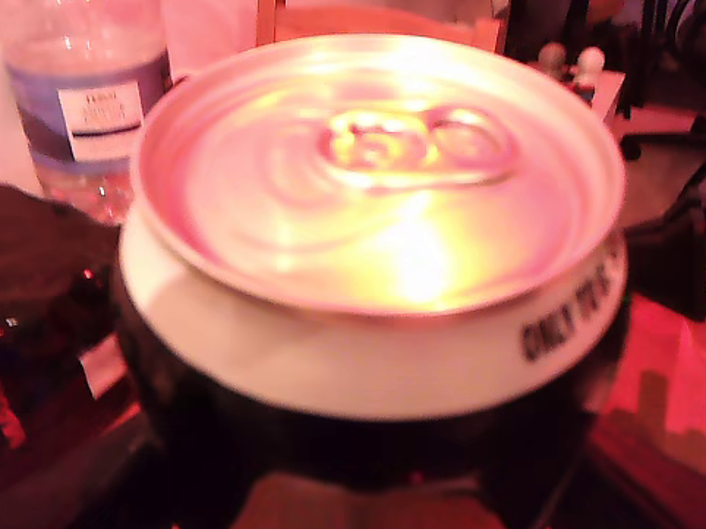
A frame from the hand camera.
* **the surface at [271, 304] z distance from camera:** 2.5 inches.
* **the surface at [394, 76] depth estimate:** 3.5 inches.
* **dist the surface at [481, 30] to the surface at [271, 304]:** 30.8 inches.
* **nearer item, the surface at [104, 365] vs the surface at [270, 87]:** The surface at [270, 87].
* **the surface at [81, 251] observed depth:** 18.2 inches.
